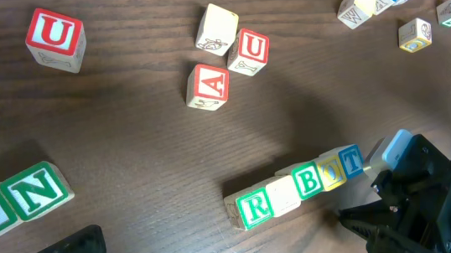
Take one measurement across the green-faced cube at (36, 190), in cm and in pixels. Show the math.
Physical size ≈ 3.1 cm
Edge pixels: (24, 170), (48, 211)
Apparent size = √((48 − 24)² + (211 − 170)²) = 48 px
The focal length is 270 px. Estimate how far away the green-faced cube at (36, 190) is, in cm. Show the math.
Depth = focal length × physical size ÷ apparent size = 270 × 3.1 ÷ 48 = 17.4 cm
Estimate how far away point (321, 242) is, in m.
0.287
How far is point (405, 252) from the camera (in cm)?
7.5
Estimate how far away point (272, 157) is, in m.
0.280
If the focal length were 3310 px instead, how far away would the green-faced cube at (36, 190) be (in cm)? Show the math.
Depth = focal length × physical size ÷ apparent size = 3310 × 3.1 ÷ 48 = 213.8 cm
